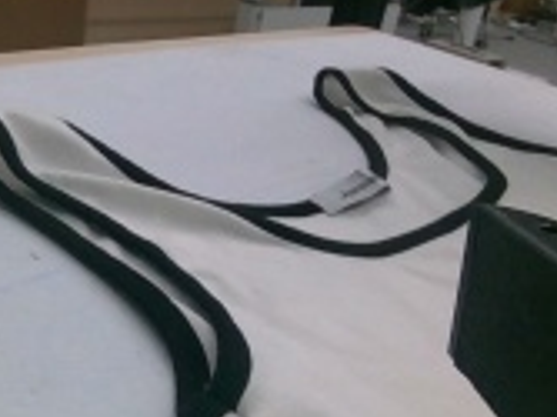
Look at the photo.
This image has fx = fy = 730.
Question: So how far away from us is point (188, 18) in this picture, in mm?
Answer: I'd estimate 2878 millimetres.

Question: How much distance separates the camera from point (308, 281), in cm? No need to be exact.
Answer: Close to 27 centimetres.

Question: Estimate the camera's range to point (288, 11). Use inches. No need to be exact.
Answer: Maybe 93 inches.

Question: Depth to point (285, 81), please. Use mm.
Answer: 511 millimetres, roughly.

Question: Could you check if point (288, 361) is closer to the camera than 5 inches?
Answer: Nope.

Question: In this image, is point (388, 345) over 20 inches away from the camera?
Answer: Nope.

